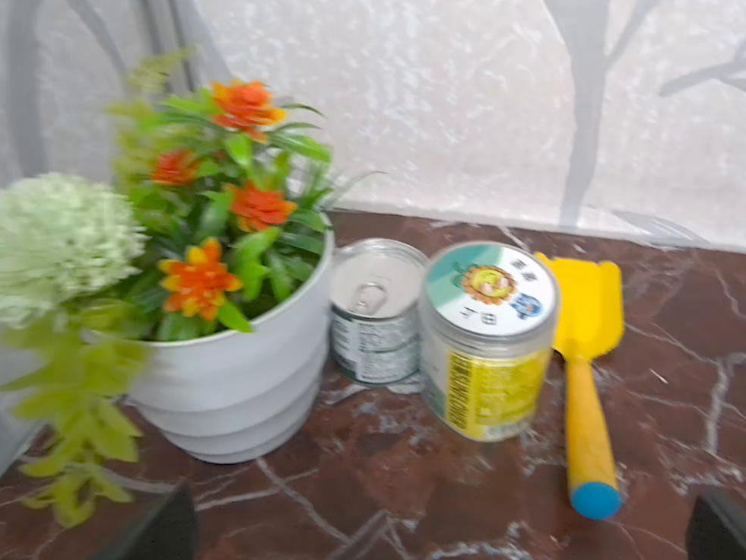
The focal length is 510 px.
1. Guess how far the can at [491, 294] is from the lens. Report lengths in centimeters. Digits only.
29.6
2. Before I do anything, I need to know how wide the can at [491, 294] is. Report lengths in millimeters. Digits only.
74
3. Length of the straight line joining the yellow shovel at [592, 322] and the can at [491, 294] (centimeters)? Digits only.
12.6
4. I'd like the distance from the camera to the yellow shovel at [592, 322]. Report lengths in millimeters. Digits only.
384
